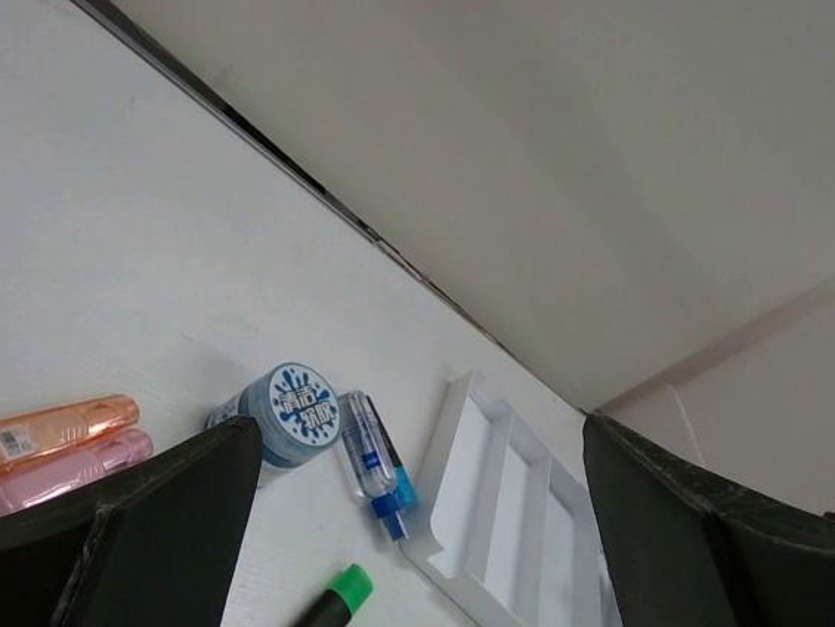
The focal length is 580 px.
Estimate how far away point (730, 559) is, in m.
0.07
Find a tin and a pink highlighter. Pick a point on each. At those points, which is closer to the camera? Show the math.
Tin: at (294, 416), depth: about 36.8 cm
Pink highlighter: at (70, 470), depth: about 30.1 cm
Depths: 30.1 < 36.8
Closer: pink highlighter
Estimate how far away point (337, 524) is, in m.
0.45
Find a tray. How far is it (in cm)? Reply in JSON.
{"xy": [520, 549], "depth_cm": 62.5}
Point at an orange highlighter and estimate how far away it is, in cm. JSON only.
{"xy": [55, 432], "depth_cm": 30.4}
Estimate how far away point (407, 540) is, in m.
0.48
